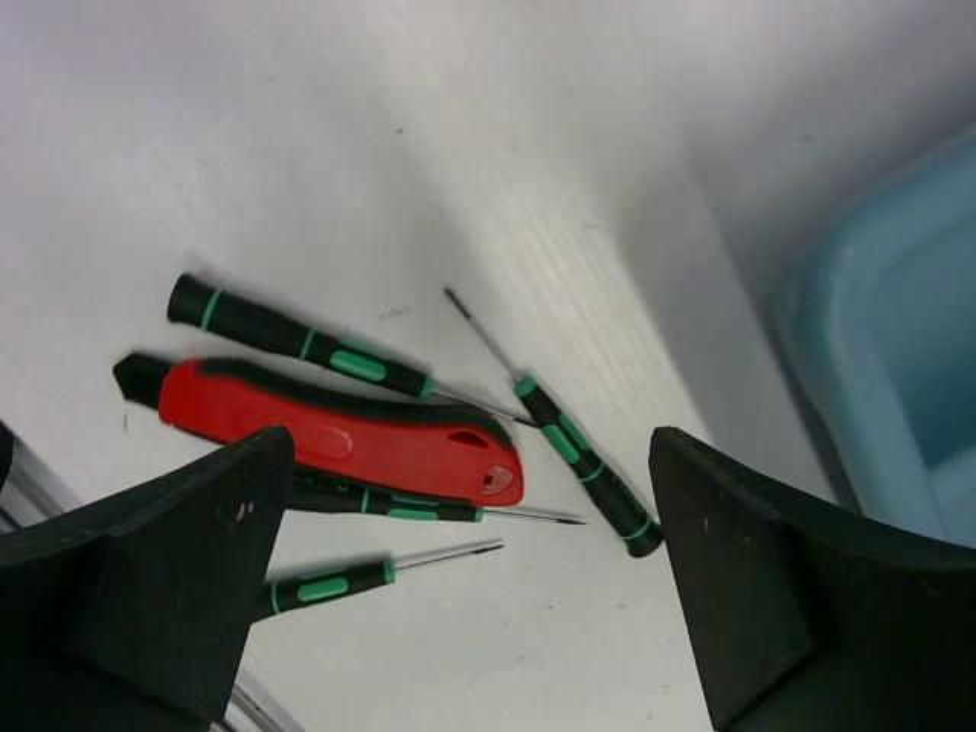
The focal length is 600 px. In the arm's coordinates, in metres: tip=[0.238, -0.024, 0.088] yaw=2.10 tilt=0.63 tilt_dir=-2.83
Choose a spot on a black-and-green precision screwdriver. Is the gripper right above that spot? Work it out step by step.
Black-and-green precision screwdriver: at (607, 491)
Where the gripper would land: (441, 352)
Offset right in the image ~ 0.070 m
Offset up in the image ~ -0.063 m
Image right, in the arm's axes = (cos(yaw), sin(yaw)) = (cos(2.10), sin(2.10)) = (-0.505, 0.863)
Image up, in the arm's axes = (-sin(yaw), cos(yaw)) = (-0.863, -0.505)
Move = offset right * image right + offset up * image up = 0.070 * (-0.505, 0.863) + (-0.063) * (-0.863, -0.505) = (0.019, 0.092) m
Goal = tip + move = (0.238, -0.024) + (0.019, 0.092) = (0.257, 0.068) m
Distance to move = sqrt(0.019**2 + 0.092**2) = 0.094 m
Lined up (within 0.02 m)? 0.094 >= 0.02, so no
